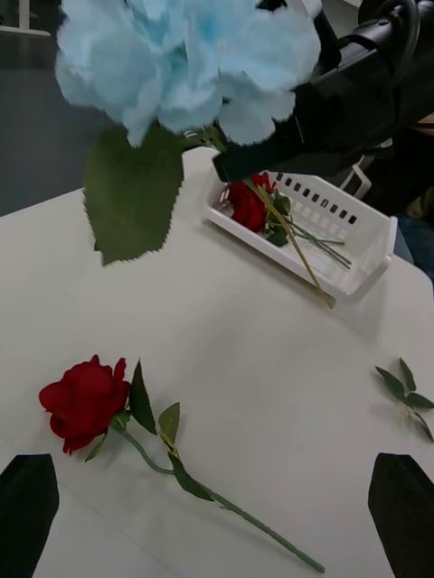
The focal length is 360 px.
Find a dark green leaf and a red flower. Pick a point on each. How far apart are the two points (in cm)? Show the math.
Dark green leaf: pixel (180, 472), depth ≈ 32.8 cm
Red flower: pixel (85, 402), depth ≈ 31.4 cm
Difference in the image plane ≈ 10.9 cm
Depth difference = 32.8 - 31.4 = 1.4 cm
Straight-line distance = √(difference in the image plane² + depth difference²) = √(10.9² + 1.4²) = 11.0 cm
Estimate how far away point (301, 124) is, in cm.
23.5
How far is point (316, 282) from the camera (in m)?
0.645
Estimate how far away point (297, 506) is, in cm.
37.4
